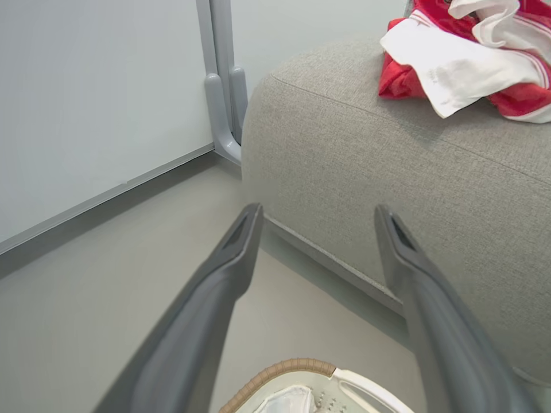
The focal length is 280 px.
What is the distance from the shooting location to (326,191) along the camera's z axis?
333 millimetres

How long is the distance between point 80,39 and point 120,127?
0.138m

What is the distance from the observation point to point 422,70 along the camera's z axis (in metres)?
0.233

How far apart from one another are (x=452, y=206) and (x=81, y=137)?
52.1 centimetres

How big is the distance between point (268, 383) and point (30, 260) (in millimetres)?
469

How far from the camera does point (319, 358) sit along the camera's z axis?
15.50 inches

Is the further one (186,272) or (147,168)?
(147,168)

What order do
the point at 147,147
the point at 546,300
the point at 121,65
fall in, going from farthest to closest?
1. the point at 147,147
2. the point at 121,65
3. the point at 546,300

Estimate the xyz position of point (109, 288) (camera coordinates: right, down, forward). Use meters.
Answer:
(-0.256, 0.128, 0.470)

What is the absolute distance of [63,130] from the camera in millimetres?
438

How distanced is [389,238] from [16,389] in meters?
0.496

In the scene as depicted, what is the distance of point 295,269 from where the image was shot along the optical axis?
0.505 metres

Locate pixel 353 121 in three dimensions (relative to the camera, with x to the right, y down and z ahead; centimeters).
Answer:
(8.5, -9.2, 29.6)

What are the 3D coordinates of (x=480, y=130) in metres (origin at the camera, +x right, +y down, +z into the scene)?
(0.196, -0.073, 0.244)

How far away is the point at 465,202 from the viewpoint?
24.2 cm

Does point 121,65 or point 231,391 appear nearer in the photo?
point 231,391

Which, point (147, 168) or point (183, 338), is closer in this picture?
point (183, 338)

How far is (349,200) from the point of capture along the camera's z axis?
31.7cm

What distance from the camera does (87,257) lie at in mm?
512

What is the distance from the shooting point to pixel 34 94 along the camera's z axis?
39.1 cm

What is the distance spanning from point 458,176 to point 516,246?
0.259 feet

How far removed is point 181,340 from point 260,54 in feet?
2.277

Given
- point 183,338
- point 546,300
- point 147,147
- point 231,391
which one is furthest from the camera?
point 147,147
